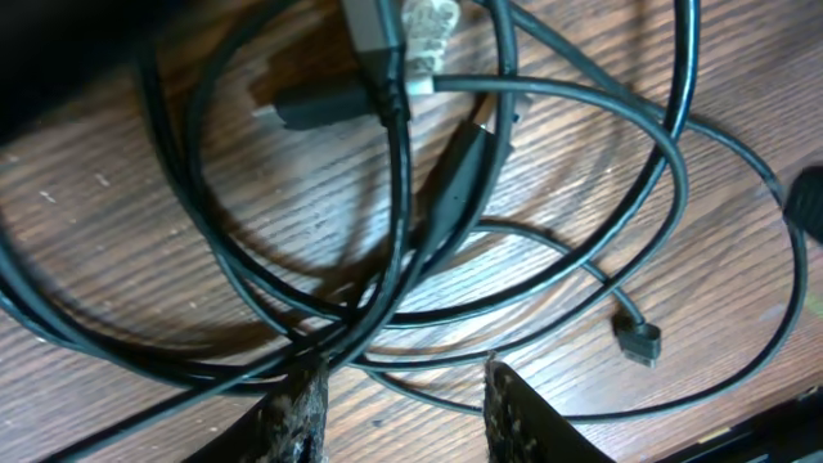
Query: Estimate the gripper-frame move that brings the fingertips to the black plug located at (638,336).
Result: 91 mm right, 38 mm down, 61 mm forward
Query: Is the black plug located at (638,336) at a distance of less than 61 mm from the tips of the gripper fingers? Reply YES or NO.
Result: NO
